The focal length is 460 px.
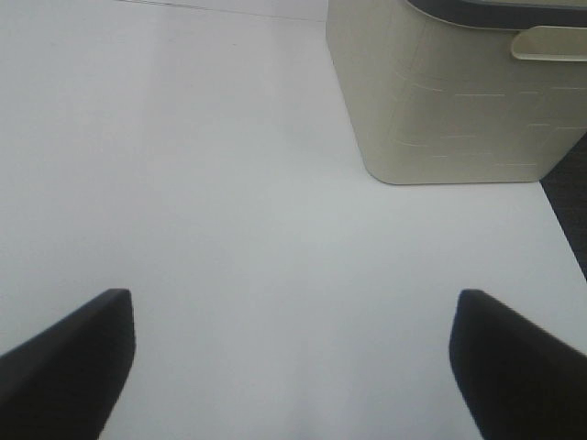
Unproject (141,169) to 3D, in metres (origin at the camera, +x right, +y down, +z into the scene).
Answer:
(-0.153, -0.035, 0.464)

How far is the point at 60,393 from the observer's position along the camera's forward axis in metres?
0.085

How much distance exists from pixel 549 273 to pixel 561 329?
55 mm

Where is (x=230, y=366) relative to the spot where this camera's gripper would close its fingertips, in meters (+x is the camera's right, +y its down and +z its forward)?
(-0.047, 0.089, 0.223)

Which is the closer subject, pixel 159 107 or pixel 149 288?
pixel 149 288

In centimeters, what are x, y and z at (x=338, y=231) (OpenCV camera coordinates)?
(4.3, 2.6, 43.3)

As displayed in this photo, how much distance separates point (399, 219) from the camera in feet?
1.473

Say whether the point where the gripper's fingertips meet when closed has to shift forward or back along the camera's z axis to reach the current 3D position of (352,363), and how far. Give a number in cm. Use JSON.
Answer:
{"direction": "forward", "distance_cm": 23.1}

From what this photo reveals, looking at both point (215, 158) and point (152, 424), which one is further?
point (215, 158)

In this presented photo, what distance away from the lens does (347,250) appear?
1.376ft

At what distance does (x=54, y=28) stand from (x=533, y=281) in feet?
2.102

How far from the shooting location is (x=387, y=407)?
332 millimetres

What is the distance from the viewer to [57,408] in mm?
84

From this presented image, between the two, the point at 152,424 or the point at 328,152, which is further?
the point at 328,152

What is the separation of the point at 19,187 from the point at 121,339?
0.393 meters

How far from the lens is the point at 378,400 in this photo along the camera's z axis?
1.099 feet

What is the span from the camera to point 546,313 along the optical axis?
0.392 meters

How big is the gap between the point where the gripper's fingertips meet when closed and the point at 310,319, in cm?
26.0

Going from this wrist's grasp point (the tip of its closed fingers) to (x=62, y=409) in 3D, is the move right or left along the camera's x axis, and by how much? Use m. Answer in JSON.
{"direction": "left", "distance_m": 0.043}

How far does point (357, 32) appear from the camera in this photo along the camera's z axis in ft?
1.581

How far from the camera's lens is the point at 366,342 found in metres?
0.363

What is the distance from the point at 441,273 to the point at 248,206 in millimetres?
189

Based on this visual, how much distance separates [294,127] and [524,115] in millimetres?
233

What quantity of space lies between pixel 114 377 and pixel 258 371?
249 millimetres

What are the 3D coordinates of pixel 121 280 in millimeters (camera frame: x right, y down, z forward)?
(-142, 63, 382)
